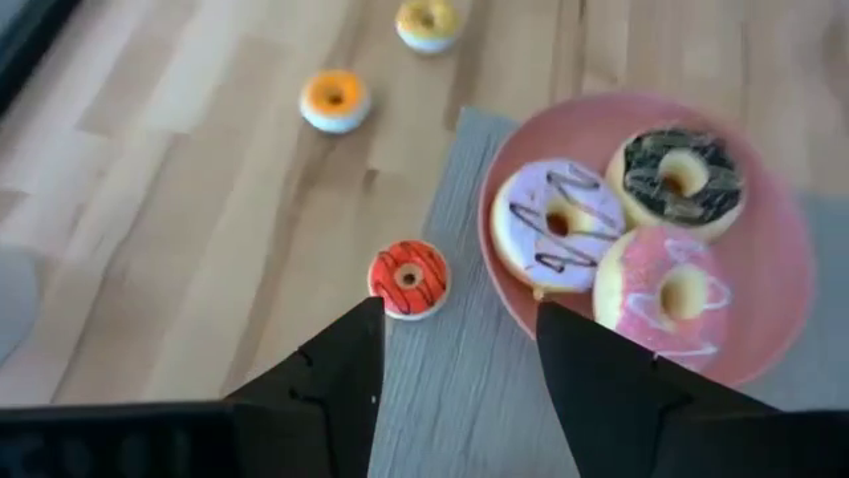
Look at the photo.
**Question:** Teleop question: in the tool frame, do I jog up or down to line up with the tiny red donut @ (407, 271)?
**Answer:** down

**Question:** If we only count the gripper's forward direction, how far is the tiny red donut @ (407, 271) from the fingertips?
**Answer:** ~6.9 in

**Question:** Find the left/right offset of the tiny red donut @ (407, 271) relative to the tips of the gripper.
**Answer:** left by 1.0 in

